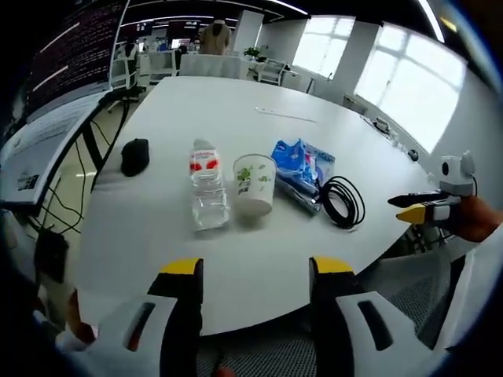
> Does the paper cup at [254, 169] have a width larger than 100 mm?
No.
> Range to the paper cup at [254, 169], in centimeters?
23.9
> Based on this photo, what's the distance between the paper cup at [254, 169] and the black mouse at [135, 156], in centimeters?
22.3
